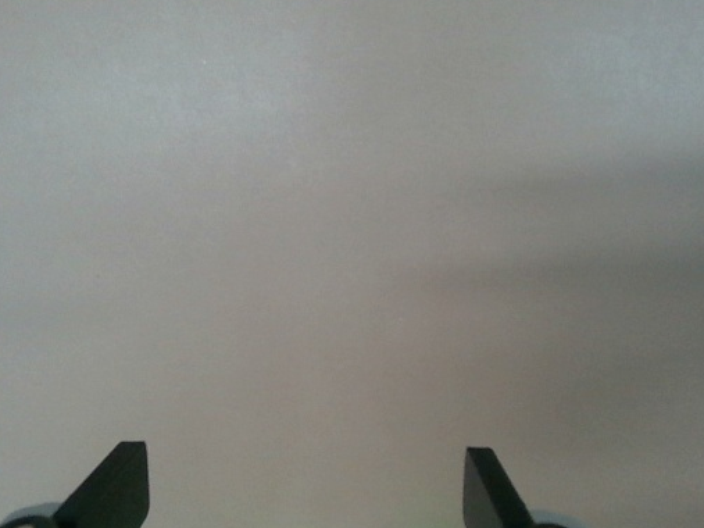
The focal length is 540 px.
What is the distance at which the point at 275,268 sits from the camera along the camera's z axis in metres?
0.603

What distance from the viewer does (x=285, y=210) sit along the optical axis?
0.587 m

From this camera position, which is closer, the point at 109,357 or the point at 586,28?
the point at 586,28

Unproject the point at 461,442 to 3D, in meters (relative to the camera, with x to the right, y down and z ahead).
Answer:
(0.132, 0.215, 0.645)

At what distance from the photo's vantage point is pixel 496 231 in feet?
1.918

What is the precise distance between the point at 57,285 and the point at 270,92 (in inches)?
13.13

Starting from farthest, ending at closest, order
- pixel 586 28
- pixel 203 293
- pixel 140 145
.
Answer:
pixel 203 293 → pixel 140 145 → pixel 586 28

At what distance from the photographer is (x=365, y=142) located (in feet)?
1.862

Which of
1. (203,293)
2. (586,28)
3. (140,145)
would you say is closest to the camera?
(586,28)

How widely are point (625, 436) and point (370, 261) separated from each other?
1.212ft

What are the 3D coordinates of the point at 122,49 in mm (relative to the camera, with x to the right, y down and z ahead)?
(-238, -222, 553)

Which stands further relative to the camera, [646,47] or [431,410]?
[431,410]

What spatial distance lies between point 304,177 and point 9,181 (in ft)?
1.091

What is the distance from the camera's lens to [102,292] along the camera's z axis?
0.617 m

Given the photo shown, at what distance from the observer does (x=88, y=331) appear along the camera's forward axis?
0.629 m

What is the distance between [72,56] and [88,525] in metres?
0.571

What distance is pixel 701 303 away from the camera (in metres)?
0.595

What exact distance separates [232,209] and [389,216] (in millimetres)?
171

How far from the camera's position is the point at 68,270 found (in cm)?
61.2

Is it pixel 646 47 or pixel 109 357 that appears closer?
pixel 646 47

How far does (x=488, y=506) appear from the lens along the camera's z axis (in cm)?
12.6

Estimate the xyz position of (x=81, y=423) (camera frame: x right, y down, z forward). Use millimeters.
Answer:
(-339, 199, 658)
